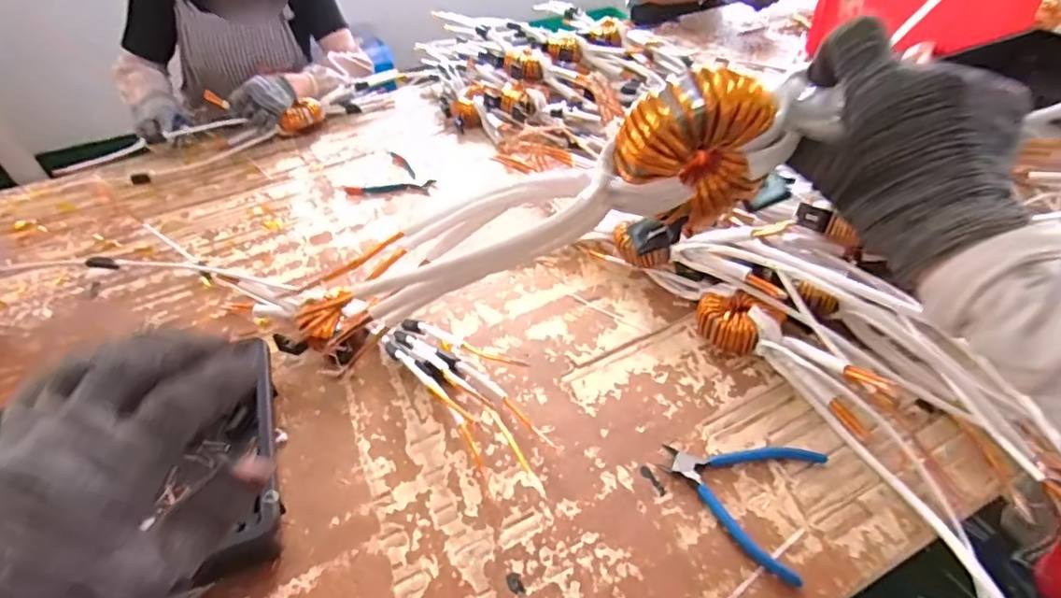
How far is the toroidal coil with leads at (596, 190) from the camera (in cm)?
34.5
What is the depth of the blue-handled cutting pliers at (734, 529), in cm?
52.6
